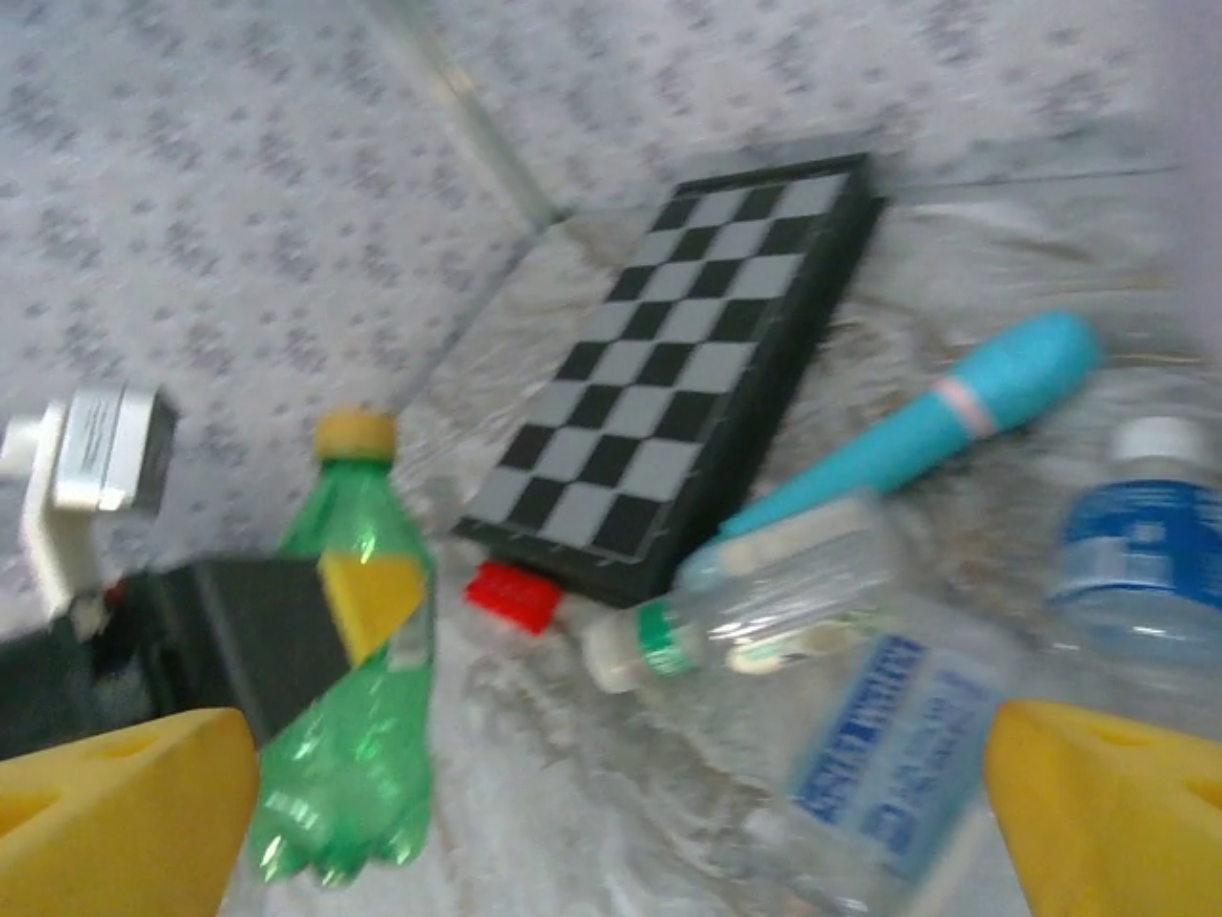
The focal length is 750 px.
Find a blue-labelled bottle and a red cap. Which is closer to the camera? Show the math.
Blue-labelled bottle: at (898, 765), depth ≈ 26.5 cm
Red cap: at (506, 597), depth ≈ 47.7 cm
Depths: 26.5 < 47.7
Closer: blue-labelled bottle
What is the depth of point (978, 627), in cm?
28.0
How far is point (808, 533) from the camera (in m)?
0.344
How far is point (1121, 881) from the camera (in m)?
0.071
